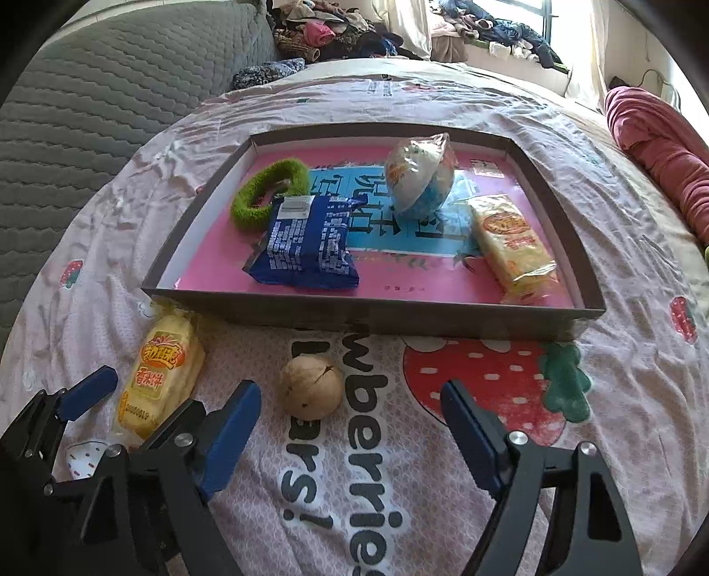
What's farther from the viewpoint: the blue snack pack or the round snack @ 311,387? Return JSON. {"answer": "blue snack pack"}
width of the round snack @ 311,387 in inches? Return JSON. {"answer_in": 1.2}
